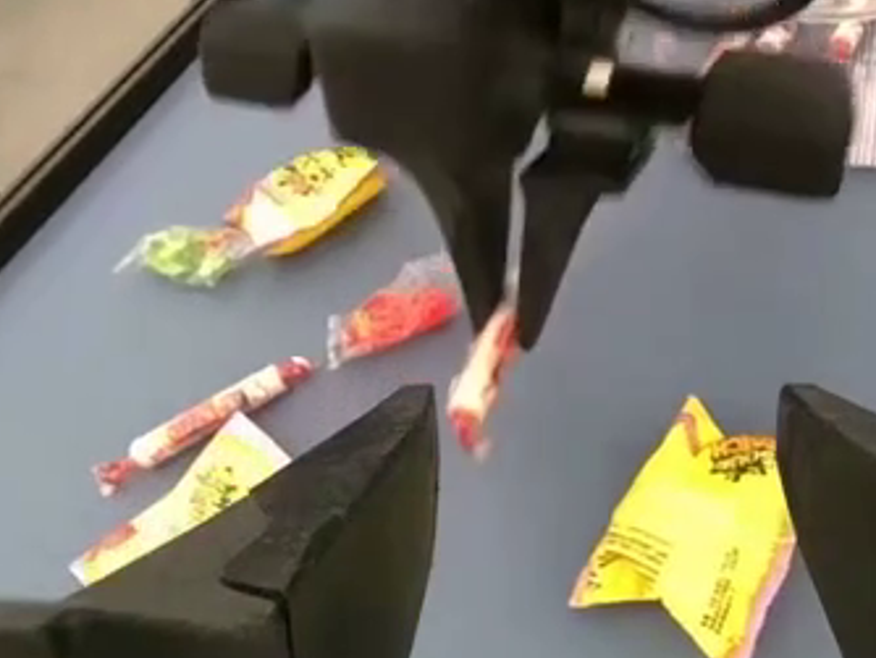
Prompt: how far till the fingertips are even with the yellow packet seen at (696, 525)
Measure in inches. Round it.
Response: About 4 inches along the axis.

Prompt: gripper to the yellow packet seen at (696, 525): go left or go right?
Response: Right, as far as I can tell.

